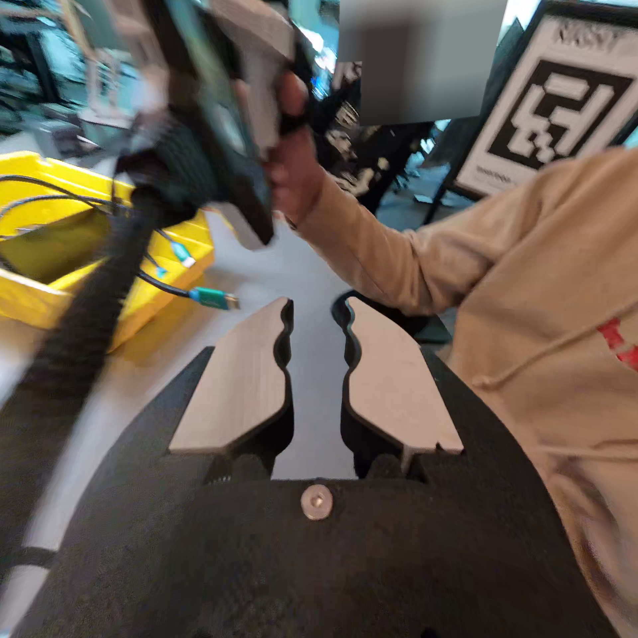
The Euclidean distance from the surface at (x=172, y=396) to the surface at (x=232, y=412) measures 1.9 cm.
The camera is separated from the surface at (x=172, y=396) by 7.5 cm.
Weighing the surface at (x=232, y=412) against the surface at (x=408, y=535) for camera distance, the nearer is the surface at (x=408, y=535).
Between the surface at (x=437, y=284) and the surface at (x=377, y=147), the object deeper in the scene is the surface at (x=377, y=147).
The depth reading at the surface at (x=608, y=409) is 23.0 cm.
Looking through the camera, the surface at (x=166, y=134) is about 8.7 cm away.
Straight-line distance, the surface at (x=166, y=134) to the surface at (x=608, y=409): 35.9 cm.
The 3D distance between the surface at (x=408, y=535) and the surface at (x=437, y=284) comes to 38.9 cm.
